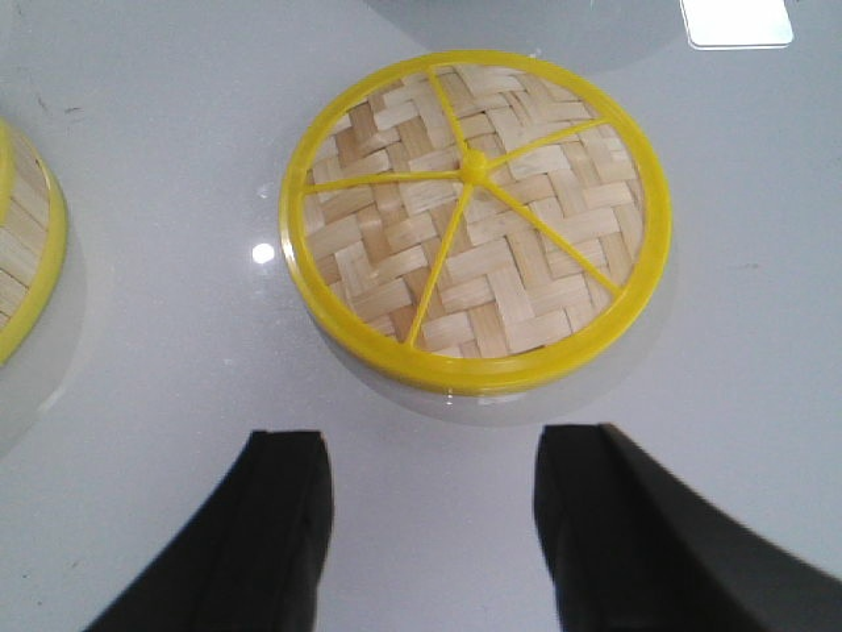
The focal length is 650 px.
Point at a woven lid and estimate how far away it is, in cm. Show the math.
Position in the image: (475, 213)
Edges: (280, 222), (668, 222)
Apparent size = 668 - 280 = 388 px
Physical size ≈ 21.5 cm
Distance from the camera = focal length * physical size / apparent size = 650 * 21.5 / 388 = 36.0 cm
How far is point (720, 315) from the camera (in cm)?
35.4
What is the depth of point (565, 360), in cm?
32.6
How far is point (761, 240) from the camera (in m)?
0.374
